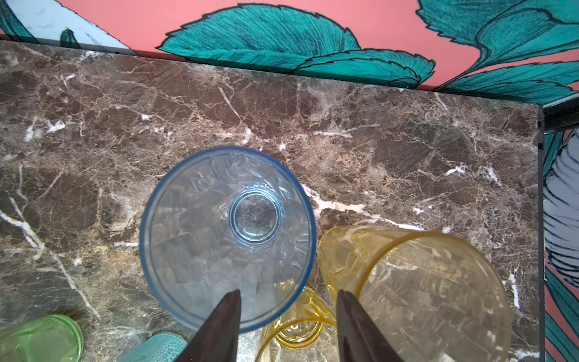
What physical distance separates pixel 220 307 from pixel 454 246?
115 mm

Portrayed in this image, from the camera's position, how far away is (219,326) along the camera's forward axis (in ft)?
0.23

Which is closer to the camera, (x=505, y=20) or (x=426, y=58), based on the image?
(x=505, y=20)

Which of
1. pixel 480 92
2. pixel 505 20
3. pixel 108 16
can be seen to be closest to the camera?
pixel 505 20

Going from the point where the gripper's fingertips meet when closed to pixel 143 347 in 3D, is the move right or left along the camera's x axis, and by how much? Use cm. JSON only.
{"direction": "left", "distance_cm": 14.0}

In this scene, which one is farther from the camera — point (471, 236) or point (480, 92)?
point (480, 92)

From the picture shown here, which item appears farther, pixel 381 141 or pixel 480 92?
pixel 480 92

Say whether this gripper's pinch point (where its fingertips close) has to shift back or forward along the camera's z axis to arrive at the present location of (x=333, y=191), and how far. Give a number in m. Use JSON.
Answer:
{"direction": "forward", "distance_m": 0.149}

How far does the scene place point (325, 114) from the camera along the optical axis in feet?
0.81

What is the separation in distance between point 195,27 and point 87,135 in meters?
0.17

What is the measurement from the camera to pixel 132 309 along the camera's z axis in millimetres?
222

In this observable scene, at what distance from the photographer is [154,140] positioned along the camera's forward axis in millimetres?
233

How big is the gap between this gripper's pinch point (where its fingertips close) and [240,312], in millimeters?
21

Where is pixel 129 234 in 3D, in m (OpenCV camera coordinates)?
(-0.175, 0.049, 0.226)

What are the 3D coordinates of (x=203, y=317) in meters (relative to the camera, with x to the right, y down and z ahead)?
(-0.040, 0.058, 0.097)

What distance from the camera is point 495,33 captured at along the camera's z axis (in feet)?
0.64

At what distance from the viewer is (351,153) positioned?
0.25 metres

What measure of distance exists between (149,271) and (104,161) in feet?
0.68

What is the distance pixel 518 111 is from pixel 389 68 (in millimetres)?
180

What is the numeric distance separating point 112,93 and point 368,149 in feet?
1.01

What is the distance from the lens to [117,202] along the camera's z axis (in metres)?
0.23

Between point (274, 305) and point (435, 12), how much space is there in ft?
0.83

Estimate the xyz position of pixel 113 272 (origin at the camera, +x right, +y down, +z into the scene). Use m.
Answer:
(-0.190, 0.087, 0.223)

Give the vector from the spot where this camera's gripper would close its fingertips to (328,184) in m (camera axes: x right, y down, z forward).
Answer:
(0.051, -0.053, 0.149)

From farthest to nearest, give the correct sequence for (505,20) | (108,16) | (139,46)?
(139,46) → (108,16) → (505,20)

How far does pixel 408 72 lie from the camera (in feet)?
0.83

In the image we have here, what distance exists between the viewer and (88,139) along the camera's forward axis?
0.23 m
